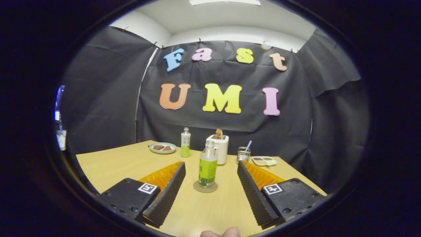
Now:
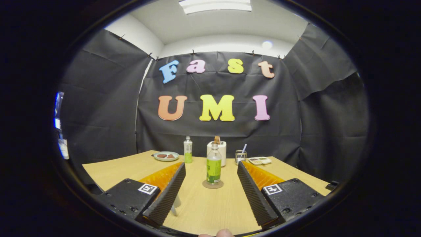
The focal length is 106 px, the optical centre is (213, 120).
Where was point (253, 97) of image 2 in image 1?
[263, 89]
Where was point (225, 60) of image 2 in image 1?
[234, 49]
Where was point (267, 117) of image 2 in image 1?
[277, 112]
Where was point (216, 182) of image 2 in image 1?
[210, 185]
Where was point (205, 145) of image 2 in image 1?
[205, 139]
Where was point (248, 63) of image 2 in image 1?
[259, 53]
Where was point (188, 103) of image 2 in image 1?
[192, 92]
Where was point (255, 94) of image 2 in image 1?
[265, 86]
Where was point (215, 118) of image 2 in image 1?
[219, 109]
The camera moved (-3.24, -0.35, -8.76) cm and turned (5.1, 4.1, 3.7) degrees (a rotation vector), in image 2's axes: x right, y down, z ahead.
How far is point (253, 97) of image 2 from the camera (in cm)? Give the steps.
In image 1: (263, 89)
Lens distortion: too large to triangulate
Depth by eye ≈ 94.0 cm
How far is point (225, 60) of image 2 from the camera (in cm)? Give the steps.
In image 1: (234, 49)
Lens distortion: too large to triangulate
Depth by eye ≈ 102.3 cm
